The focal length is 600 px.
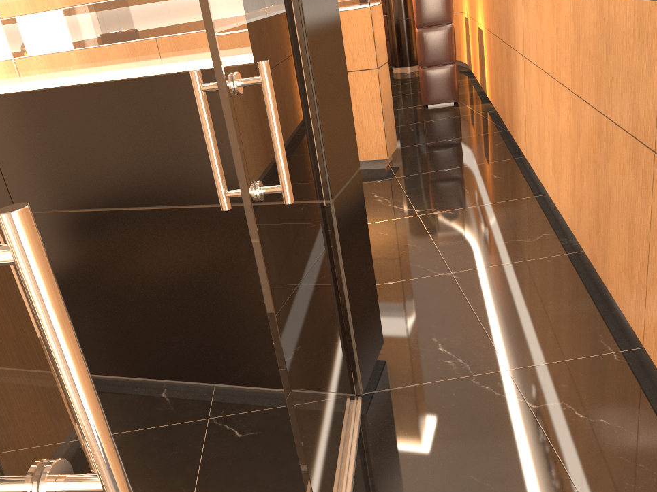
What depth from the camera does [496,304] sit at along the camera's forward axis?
3.18 metres

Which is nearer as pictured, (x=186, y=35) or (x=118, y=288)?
(x=186, y=35)

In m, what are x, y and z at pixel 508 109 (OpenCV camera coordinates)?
(1.74, -1.32, 5.85)

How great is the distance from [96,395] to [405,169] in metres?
5.21

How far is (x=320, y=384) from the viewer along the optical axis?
187cm

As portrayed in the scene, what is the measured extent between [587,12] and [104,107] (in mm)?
2238

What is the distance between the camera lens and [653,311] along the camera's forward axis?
2336 mm

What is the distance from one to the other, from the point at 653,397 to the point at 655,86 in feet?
3.90

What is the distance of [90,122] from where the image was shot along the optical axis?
7.87 ft

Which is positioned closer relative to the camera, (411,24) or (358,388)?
(358,388)

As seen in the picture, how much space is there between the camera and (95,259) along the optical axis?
2.70 m

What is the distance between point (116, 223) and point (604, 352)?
7.21ft

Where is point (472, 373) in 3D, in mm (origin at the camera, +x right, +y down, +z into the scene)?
(637, 566, 2673)

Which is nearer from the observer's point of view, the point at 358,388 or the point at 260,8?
the point at 260,8

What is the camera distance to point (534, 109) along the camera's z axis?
175 inches

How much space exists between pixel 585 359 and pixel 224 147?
178 centimetres

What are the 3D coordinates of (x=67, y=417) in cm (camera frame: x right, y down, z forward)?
(-27, 18, 62)

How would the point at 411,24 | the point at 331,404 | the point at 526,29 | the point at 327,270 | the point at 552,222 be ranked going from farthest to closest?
the point at 411,24
the point at 526,29
the point at 552,222
the point at 327,270
the point at 331,404

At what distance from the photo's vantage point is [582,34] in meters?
2.98

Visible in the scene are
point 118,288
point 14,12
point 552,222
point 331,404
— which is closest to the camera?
point 331,404

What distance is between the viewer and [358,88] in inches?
214

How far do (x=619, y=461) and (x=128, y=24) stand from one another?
7.63 ft

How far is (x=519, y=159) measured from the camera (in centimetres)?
537
